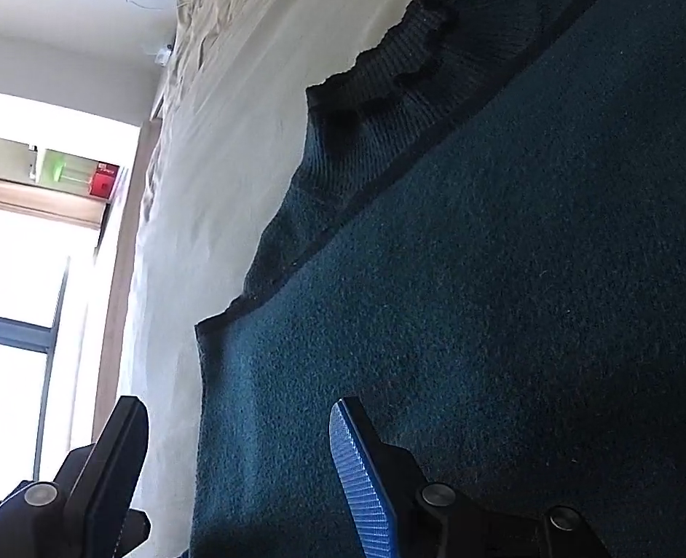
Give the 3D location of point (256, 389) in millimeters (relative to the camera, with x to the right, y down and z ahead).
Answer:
(-50, 66, 264)

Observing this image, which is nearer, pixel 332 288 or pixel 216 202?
pixel 332 288

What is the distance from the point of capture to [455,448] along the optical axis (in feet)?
0.446

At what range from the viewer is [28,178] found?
2.216 metres

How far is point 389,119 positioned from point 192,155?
0.465m

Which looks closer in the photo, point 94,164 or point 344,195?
point 344,195

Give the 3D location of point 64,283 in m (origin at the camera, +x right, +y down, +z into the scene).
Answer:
(-1.692, 0.012, 2.440)

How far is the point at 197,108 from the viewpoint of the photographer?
67.2cm

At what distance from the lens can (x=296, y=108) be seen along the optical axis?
0.352 m

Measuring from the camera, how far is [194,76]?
0.768m

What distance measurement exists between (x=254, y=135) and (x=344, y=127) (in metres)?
0.192

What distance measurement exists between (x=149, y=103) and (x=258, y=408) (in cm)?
219.9

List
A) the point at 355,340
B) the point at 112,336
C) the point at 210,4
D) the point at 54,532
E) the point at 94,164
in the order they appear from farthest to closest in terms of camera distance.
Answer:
the point at 94,164, the point at 112,336, the point at 210,4, the point at 355,340, the point at 54,532

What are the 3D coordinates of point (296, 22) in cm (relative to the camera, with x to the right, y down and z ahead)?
(-3.3, -24.7, 39.4)

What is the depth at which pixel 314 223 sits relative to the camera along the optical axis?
0.878ft

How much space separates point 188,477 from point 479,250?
0.339 metres

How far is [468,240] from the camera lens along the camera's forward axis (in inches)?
6.79

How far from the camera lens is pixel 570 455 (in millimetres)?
104

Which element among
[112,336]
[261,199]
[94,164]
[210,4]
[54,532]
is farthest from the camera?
[94,164]

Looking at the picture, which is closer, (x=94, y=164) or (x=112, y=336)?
(x=112, y=336)

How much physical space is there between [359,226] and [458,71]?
0.092 metres

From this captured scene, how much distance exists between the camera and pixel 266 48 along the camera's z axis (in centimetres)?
45.2

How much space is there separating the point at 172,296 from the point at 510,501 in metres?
0.488
